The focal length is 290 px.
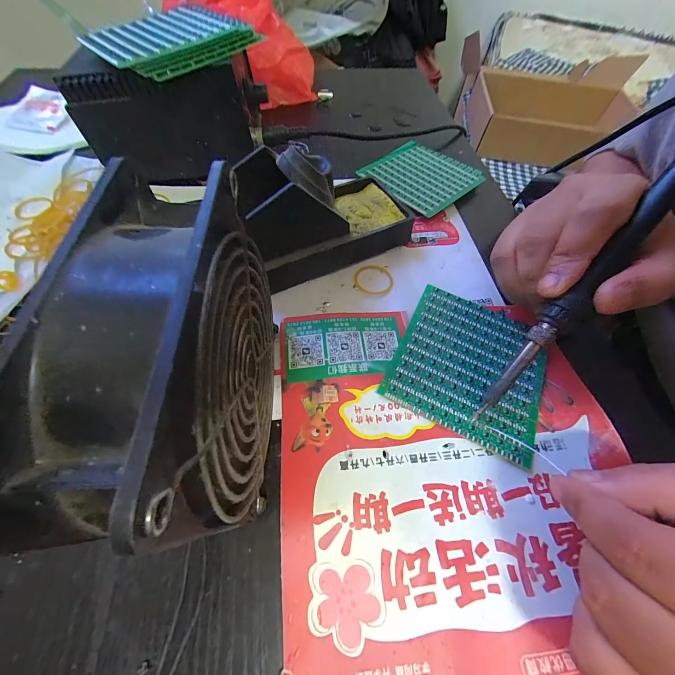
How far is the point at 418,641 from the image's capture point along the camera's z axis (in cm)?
12.9

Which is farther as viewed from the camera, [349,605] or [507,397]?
[507,397]

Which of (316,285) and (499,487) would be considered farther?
(316,285)

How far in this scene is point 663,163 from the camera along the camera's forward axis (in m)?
0.245

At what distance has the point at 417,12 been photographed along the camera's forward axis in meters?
1.088

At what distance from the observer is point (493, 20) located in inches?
46.24

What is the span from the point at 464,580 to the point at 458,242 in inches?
9.61

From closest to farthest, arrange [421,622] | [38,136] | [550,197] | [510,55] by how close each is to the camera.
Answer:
[421,622], [550,197], [38,136], [510,55]

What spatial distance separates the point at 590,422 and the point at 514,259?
0.110 meters

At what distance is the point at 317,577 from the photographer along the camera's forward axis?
5.39 inches

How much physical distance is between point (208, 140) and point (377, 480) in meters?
0.311

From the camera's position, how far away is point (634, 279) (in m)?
0.141

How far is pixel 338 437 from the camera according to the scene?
6.67 inches

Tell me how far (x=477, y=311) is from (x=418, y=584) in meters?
0.171

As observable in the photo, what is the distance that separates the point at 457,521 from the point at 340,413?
82mm

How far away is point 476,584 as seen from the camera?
0.137m

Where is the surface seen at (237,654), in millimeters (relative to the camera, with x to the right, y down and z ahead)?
(-44, 138, 126)

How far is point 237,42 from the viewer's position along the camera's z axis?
0.226 meters

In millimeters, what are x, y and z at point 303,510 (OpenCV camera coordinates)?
(-17, 88, 147)

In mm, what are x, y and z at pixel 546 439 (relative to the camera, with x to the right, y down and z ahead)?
(125, 61, 173)

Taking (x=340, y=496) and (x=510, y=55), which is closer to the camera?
(x=340, y=496)

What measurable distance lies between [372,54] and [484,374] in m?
1.430

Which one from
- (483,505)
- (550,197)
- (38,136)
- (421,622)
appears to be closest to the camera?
(421,622)
